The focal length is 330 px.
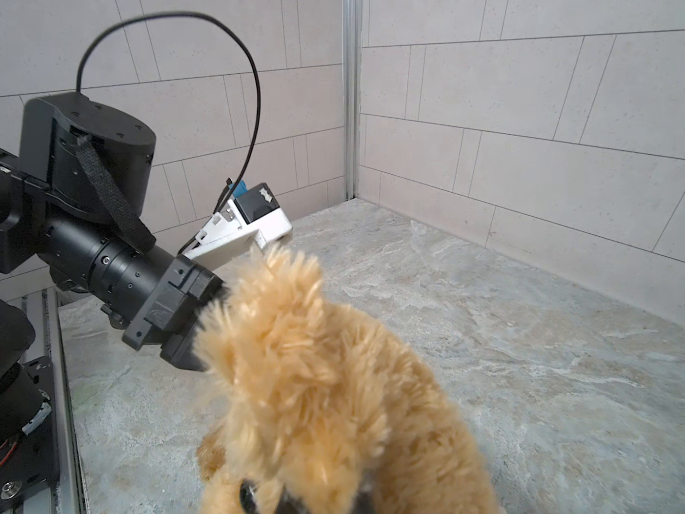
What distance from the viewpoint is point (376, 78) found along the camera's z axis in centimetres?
81.4

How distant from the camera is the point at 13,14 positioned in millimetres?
463

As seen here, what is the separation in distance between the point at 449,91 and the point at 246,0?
1.415ft

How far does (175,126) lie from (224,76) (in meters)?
0.138

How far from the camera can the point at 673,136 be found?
19.02 inches

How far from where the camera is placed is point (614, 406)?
0.387m

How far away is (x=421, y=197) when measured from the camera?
809mm

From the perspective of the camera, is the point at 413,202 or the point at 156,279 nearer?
the point at 156,279

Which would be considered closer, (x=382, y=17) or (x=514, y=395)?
(x=514, y=395)

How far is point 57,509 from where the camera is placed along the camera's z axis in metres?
0.279

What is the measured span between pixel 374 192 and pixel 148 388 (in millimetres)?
693

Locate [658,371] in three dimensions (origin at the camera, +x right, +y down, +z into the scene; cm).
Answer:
(38.6, 13.2, 43.1)

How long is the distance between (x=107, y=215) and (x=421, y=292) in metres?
0.463

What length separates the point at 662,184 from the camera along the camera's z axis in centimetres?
50.2

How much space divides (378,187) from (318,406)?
0.857 meters

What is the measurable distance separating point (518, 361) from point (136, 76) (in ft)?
2.447

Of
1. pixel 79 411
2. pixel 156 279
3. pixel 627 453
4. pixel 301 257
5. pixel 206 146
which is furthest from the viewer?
pixel 206 146

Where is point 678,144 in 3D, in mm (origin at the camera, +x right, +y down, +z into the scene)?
(437, -135, 481)

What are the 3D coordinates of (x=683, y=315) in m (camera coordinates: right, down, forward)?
(0.492, 0.081, 0.518)

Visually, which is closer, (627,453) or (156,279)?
(156,279)

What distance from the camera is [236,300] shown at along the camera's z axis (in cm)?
8.1

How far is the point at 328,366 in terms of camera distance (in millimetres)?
75

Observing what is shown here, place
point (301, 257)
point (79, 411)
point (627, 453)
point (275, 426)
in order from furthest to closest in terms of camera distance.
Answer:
point (79, 411), point (627, 453), point (301, 257), point (275, 426)
